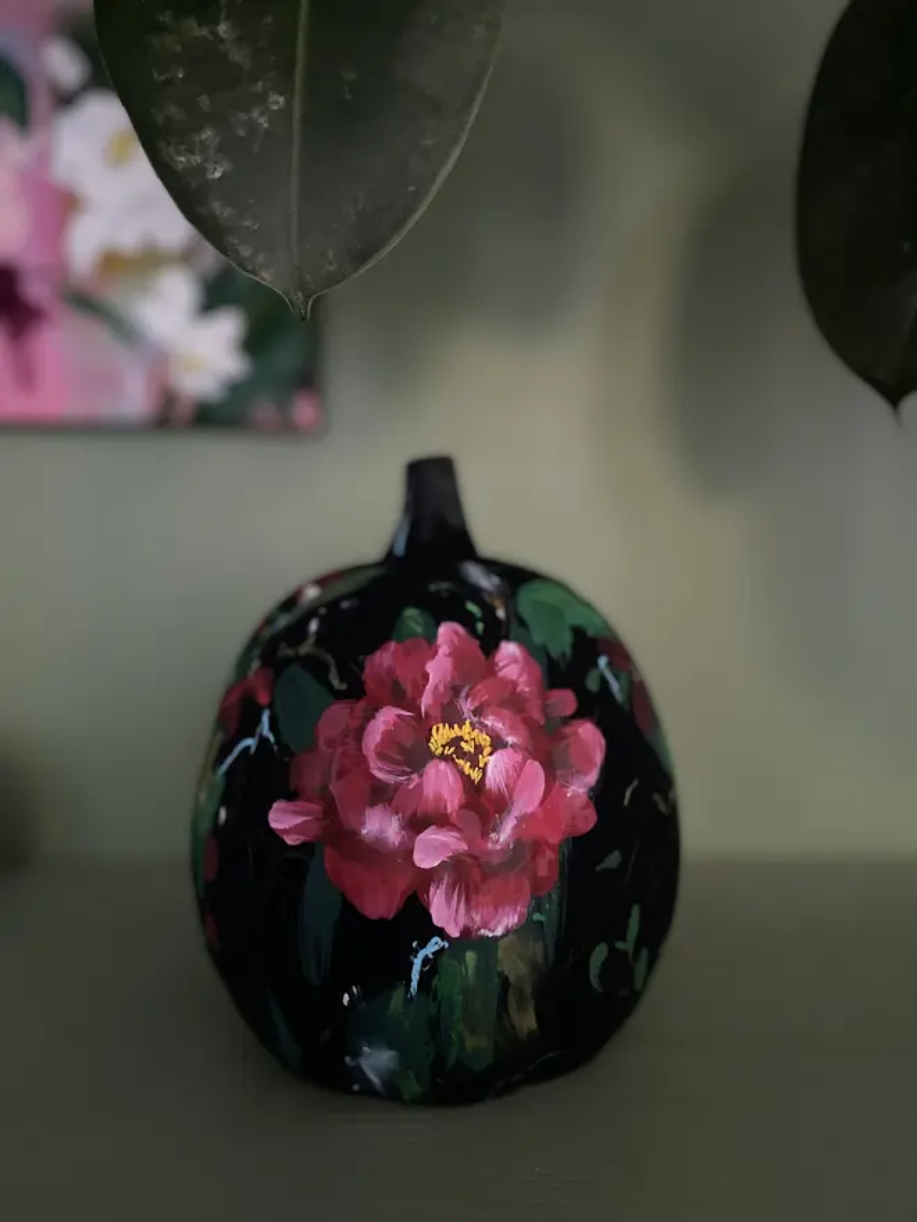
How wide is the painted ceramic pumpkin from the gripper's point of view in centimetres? 12.1
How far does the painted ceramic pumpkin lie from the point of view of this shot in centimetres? 43.0
